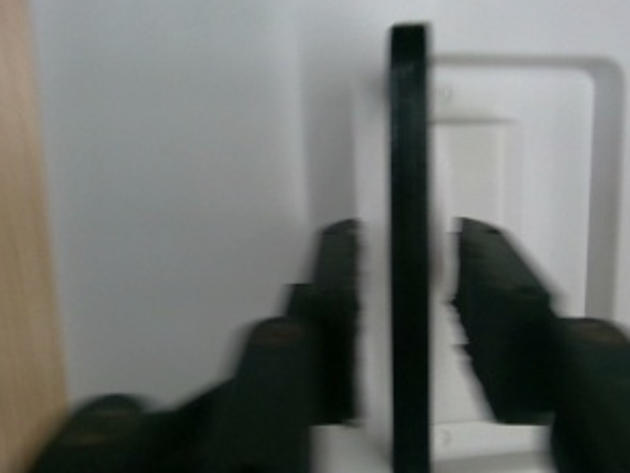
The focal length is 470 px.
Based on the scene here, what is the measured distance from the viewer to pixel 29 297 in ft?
0.88

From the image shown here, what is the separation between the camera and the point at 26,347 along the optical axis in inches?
10.71

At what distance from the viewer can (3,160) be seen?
25.8 centimetres

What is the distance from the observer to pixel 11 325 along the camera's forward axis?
0.27m

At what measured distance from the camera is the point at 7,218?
0.26 meters

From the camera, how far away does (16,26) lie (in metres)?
0.25

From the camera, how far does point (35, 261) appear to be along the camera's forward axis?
10.43 inches
